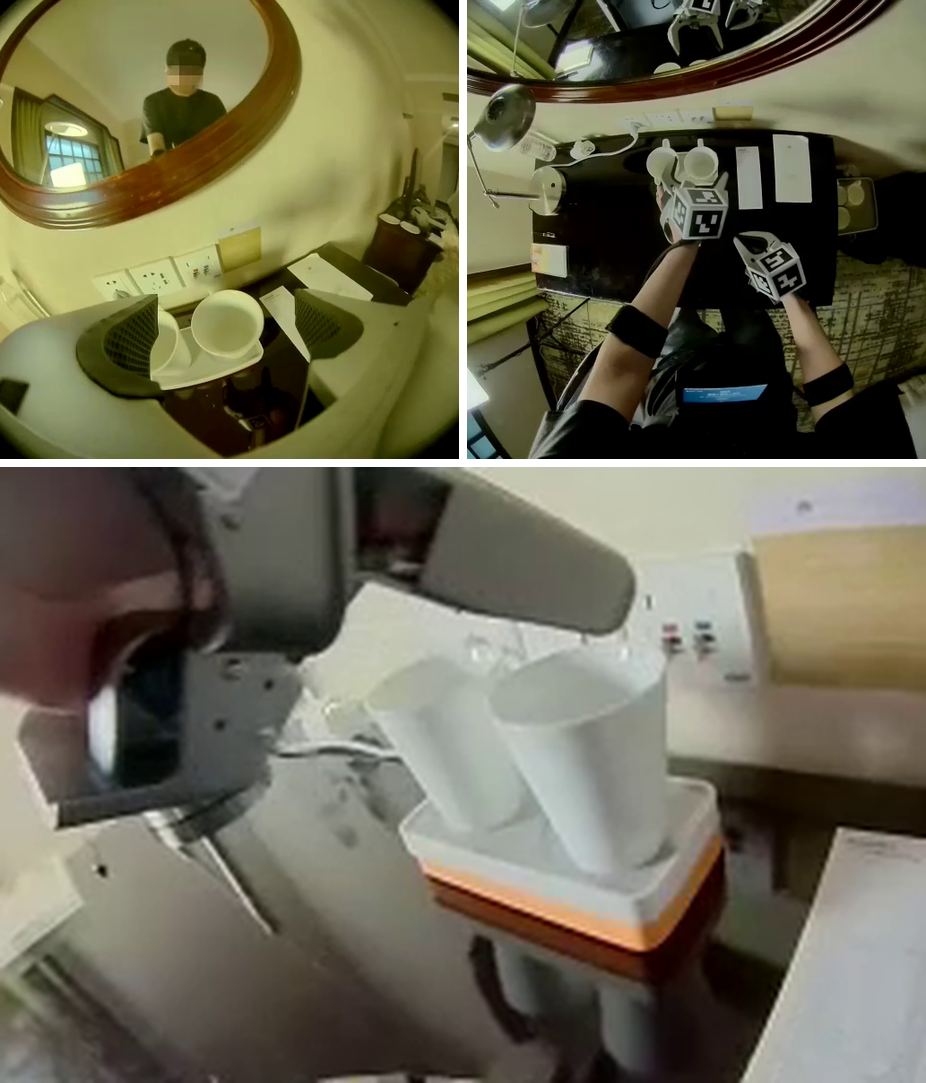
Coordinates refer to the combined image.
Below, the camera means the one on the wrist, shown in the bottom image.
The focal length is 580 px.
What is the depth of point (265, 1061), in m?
0.312
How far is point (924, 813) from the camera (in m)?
0.268
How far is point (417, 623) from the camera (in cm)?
55.3
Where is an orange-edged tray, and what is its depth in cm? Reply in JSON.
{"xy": [575, 887], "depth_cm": 28.6}
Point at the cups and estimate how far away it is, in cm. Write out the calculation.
Position in the image: (583, 740)
Edges: (515, 765), (662, 758)
Size in the image = sqrt((662 - 515)**2 + (765 - 758)**2) = 147 px
True size ~ 6.5 cm
Distance from the camera = focal length * true size / size in the image = 580 * 6.5 / 147 = 25.6 cm
